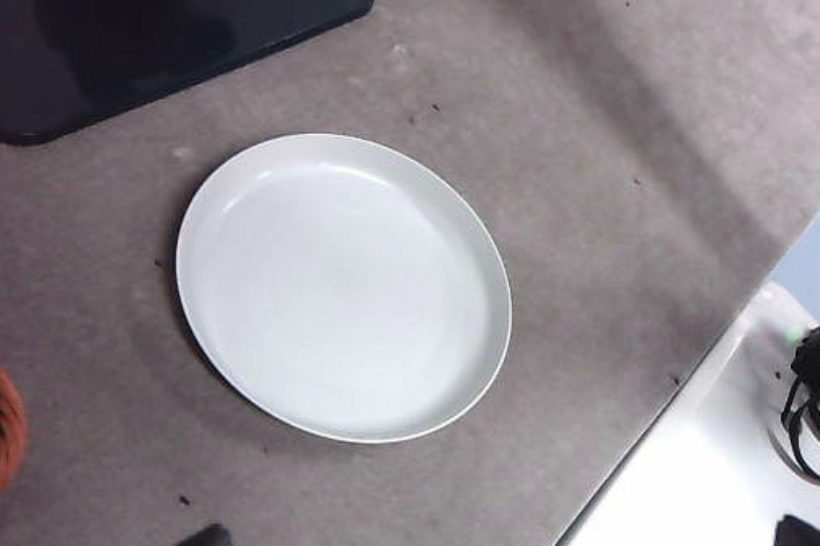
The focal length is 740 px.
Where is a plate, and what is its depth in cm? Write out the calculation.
Location: (349, 281)
Endpoints: (189, 202), (496, 373)
Size in pixels = √((496 − 189)² + (373 − 202)²) = 351 px
Physical size ≈ 18.8 cm
Depth = focal length × physical size / size in pixels = 740 × 18.8 / 351 = 39.6 cm
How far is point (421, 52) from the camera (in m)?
0.52
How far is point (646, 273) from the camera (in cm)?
54.4
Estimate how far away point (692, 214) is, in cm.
59.1
